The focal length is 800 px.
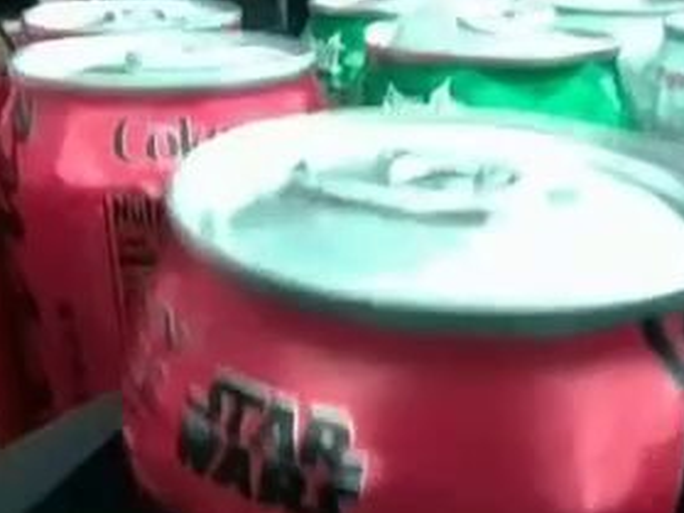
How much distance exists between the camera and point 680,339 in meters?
0.07

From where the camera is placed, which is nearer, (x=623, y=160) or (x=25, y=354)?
(x=623, y=160)

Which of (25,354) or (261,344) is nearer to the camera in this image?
(261,344)

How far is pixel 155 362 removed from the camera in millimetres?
74

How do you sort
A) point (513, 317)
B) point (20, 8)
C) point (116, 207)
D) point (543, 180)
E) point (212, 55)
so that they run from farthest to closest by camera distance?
point (20, 8) > point (212, 55) > point (116, 207) > point (543, 180) > point (513, 317)

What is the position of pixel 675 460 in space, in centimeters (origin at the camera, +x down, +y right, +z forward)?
(1.7, 2.8, 6.4)

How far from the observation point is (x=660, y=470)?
0.208 ft

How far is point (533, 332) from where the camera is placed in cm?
6.2

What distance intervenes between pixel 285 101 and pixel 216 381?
0.08 m

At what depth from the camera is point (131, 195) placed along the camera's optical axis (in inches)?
4.82

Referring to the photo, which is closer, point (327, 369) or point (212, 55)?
point (327, 369)

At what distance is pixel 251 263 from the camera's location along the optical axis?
67mm

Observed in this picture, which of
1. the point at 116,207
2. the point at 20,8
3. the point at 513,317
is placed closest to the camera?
the point at 513,317

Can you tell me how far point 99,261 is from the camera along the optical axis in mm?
126

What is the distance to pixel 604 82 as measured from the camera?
15.3 cm

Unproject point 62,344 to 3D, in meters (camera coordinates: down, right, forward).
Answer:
(0.015, -0.047, 0.135)

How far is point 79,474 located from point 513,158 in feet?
0.18

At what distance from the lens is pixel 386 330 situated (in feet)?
0.20

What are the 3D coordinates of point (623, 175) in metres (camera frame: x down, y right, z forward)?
(-0.009, 0.031, 0.087)

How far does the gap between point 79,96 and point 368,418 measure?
0.287 ft

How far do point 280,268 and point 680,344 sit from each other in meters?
0.03

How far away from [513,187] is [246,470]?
1.55 inches
